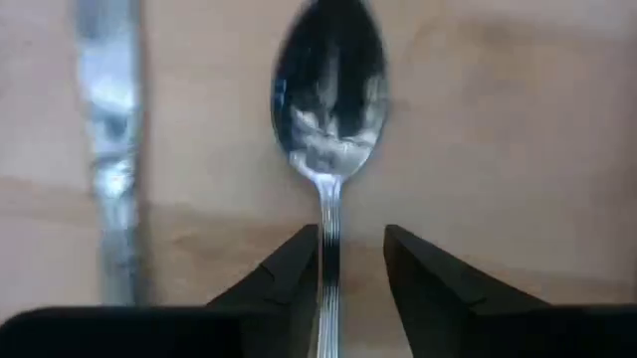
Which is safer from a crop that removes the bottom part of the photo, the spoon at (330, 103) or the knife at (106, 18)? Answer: The knife.
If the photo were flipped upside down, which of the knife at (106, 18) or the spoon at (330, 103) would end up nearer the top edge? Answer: The spoon.
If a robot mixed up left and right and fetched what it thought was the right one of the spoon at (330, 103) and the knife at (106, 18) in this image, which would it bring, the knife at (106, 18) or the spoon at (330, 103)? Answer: The knife.
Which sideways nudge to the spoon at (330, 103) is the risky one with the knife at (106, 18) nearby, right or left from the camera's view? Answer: Left.
